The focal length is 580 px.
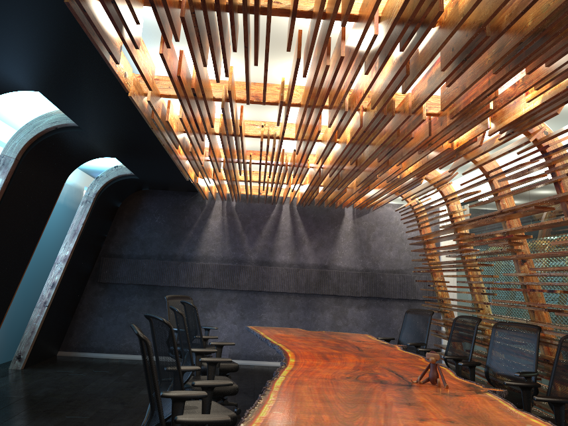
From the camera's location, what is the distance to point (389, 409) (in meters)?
3.71

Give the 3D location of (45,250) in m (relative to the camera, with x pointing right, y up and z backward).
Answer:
(-4.43, -0.66, -11.16)

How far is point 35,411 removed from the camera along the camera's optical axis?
6.87m

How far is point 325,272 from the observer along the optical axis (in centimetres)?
1143

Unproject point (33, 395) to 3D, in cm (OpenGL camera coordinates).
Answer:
(-305, -218, -763)

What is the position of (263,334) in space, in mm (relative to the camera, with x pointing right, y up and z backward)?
(-270, -1573, -8094)

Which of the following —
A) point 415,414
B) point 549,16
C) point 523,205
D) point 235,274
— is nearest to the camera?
point 549,16

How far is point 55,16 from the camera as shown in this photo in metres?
3.54

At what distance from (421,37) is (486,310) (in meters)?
5.81

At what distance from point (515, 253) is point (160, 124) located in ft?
13.6

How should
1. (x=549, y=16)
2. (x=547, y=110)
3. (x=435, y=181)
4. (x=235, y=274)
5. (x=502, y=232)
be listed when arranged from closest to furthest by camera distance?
(x=549, y=16)
(x=547, y=110)
(x=502, y=232)
(x=435, y=181)
(x=235, y=274)

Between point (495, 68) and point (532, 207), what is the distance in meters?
2.30

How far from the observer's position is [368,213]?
11.6 metres

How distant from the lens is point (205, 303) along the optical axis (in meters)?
11.3

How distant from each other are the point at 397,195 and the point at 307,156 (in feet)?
10.4

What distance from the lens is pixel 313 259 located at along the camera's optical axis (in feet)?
37.6

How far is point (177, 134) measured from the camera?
616 cm

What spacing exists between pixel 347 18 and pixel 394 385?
9.22 ft

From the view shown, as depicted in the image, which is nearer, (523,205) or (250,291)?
(523,205)

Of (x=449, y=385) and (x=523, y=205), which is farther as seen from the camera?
(x=523, y=205)

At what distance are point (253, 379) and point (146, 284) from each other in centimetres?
287

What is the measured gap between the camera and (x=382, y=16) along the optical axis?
3.34 metres

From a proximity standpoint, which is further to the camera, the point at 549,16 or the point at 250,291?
the point at 250,291
